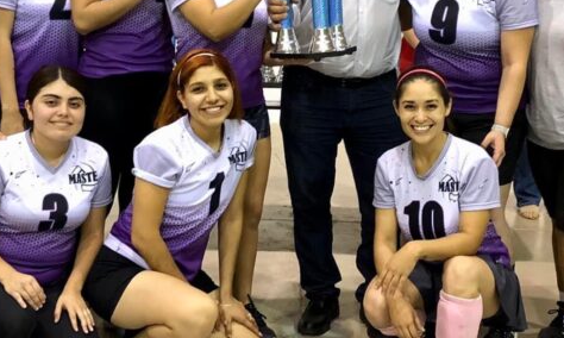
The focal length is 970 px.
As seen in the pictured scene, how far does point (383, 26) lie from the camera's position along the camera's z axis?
10.4 feet

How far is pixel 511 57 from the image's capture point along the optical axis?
2983 mm

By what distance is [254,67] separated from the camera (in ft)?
10.2

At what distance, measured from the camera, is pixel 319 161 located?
10.9 ft

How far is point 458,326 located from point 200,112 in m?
0.96

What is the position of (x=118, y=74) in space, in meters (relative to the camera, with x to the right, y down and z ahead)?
(-0.52, -0.30, 3.06)

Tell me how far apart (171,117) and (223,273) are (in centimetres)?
51

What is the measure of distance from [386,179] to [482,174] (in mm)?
294

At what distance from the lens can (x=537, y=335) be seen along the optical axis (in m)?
3.37

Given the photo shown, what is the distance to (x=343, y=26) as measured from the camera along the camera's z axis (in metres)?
3.04

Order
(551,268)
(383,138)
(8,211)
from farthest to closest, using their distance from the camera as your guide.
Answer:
1. (551,268)
2. (383,138)
3. (8,211)

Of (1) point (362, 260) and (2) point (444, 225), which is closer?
(2) point (444, 225)

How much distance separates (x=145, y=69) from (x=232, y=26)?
1.20 feet

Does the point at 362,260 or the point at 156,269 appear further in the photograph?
the point at 362,260

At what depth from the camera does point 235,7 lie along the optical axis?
2862 millimetres

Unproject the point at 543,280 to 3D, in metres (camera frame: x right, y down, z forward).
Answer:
(1.07, 0.45, 4.00)

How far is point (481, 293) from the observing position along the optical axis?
2880 mm

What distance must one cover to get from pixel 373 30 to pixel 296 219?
725 millimetres

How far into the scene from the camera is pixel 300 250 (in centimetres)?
343

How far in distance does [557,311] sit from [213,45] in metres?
1.57

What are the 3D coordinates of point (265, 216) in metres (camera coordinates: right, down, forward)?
(-0.08, 0.23, 4.88)

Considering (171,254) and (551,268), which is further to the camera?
(551,268)

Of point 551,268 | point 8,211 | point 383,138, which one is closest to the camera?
point 8,211
